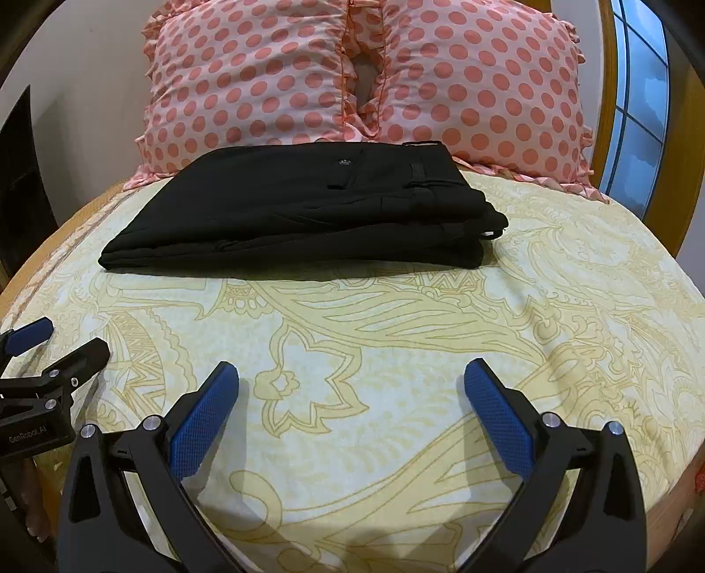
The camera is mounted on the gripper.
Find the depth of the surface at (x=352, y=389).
10.7 cm

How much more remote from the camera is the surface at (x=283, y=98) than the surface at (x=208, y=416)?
26.4 cm

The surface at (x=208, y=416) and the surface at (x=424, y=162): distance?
25.7 cm

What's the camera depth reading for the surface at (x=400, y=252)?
16.9 cm

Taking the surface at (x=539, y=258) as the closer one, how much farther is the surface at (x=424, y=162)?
6.3 cm

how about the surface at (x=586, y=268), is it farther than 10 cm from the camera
yep

